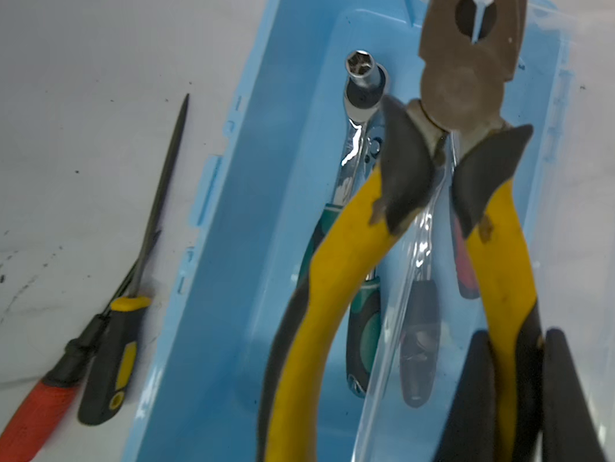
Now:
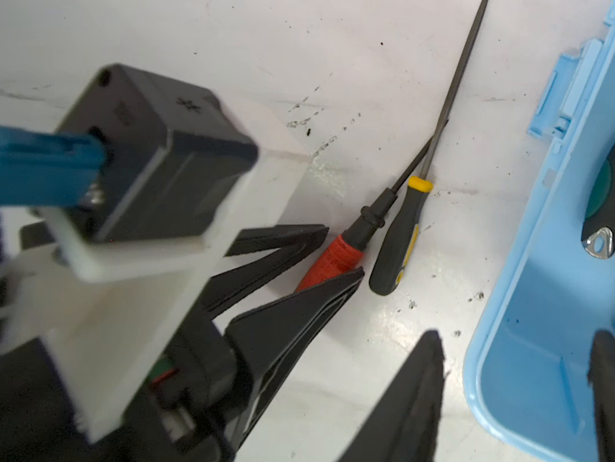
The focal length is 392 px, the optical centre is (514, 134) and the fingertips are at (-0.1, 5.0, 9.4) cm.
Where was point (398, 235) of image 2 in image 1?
[103, 361]
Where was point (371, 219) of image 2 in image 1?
[76, 352]
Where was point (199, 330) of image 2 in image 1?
out of view
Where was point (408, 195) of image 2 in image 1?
[113, 319]
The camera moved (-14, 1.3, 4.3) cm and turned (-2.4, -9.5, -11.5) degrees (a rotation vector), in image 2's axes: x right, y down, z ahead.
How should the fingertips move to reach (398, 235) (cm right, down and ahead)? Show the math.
Same point in image 1: (103, 361)
Lens distortion: small
Corrected for the turn = (103, 361) rotated by (2.4, 9.5, 11.5) degrees = (197, 243)
Shift in x = 197 - 398 = -201 px
Pixels from centre = 197 - 514 = -317 px
Depth = (focal length · move right - pixels from centre · move ahead) / shift = (392 · (-14) - (-317) · 4.3) / (-201) = (-5488 - (-1363.1)) / (-201) = -4124.9 / (-201) = 20.5 cm
Right of the camera ≈ -6.1 cm
Down from the camera ≈ 5.0 cm
Offset = (right, down, depth) - fingertips = (-6.1, 5.0, 20.5) - (-0.1, 5.0, 9.4) = (-6.0, 0.0, 11.1) cm
Between the fingers? no
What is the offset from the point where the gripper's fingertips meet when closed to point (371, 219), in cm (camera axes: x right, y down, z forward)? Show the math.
Same point in image 1: (76, 352)
Lens distortion: small
Corrected for the turn = (76, 352) rotated by (2.4, 9.5, 11.5) degrees = (180, 230)
Shift in x = 180 - 371 = -191 px
Pixels from centre = 180 - 514 = -334 px
Depth = (focal length · move right - pixels from centre · move ahead) / shift = (392 · (-14) - (-334) · 4.3) / (-191) = (-5488 - (-1436.2)) / (-191) = -4051.8 / (-191) = 21.2 cm
Right of the camera ≈ -7.7 cm
Down from the camera ≈ 4.3 cm
Offset = (right, down, depth) - fingertips = (-7.7, 4.3, 21.2) - (-0.1, 5.0, 9.4) = (-7.6, -0.7, 11.8) cm
Between the fingers? no
